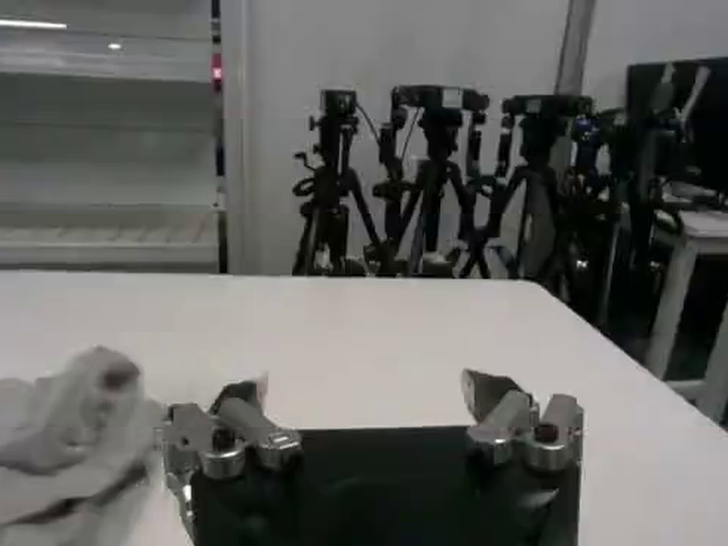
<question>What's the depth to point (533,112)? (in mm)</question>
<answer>1245 mm</answer>
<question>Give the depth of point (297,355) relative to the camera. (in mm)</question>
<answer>486 mm</answer>
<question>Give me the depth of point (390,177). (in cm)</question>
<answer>118.2 cm</answer>
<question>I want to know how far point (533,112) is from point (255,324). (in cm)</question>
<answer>99.8 cm</answer>
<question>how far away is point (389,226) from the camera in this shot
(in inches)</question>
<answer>48.7 in</answer>
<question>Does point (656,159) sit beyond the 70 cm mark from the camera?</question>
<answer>Yes</answer>
